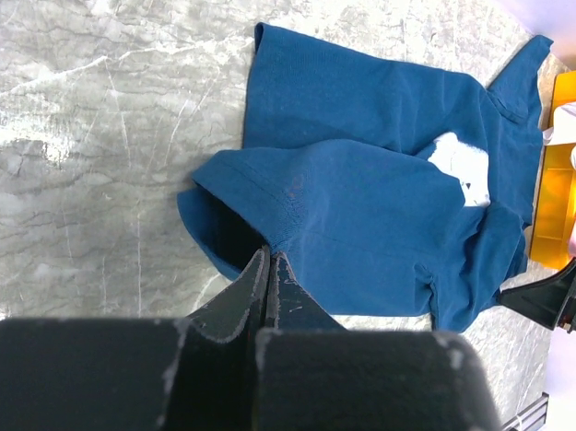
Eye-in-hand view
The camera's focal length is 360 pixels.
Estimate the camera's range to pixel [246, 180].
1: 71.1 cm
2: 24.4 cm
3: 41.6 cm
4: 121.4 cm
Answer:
2
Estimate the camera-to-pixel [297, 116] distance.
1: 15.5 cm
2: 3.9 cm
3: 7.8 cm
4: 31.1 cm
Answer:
4
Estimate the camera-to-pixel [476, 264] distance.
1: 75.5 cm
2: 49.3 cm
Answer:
2
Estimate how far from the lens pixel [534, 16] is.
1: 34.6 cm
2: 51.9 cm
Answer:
2
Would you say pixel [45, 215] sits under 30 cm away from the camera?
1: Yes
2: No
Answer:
1
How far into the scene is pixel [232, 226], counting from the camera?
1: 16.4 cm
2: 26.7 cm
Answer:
2
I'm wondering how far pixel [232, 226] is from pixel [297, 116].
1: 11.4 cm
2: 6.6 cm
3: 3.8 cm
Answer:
1
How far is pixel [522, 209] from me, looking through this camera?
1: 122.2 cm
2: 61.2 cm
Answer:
2
